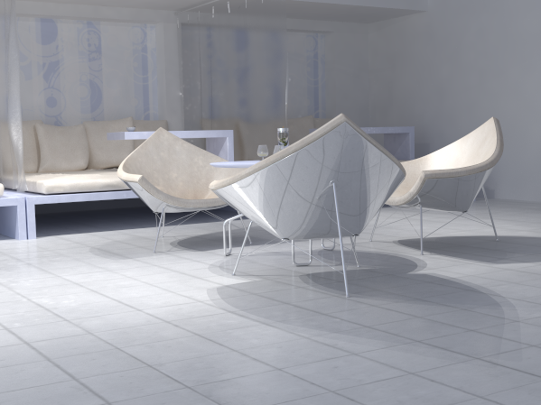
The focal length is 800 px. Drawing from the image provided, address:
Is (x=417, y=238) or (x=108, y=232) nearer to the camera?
(x=417, y=238)

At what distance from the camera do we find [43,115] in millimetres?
7785

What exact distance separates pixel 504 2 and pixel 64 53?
434 cm

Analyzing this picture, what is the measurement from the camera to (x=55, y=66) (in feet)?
25.7

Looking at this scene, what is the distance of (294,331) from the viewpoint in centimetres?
275

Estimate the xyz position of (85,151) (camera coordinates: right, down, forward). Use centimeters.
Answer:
(-177, -48, 759)

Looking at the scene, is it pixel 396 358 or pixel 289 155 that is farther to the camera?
pixel 289 155

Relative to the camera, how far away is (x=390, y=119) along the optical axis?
9434mm

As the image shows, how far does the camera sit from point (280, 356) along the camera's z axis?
2.43 m

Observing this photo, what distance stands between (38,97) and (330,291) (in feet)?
17.0

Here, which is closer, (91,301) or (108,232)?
(91,301)

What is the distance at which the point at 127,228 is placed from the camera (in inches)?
241

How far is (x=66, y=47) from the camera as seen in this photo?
25.8ft

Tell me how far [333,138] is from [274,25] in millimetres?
3691

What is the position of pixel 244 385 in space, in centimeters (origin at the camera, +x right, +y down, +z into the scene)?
(-7, 50, 215)

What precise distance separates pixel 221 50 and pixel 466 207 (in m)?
3.59

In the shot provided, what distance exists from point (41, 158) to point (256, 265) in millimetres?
3853

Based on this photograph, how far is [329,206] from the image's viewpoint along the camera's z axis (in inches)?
138

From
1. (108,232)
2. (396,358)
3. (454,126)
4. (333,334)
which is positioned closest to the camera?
(396,358)

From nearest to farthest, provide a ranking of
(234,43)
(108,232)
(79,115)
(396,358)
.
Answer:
(396,358), (108,232), (234,43), (79,115)

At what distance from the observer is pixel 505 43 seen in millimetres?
7976

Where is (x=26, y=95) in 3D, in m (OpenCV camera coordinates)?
(-2.36, -1.04, 7.69)

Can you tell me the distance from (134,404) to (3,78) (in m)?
4.43
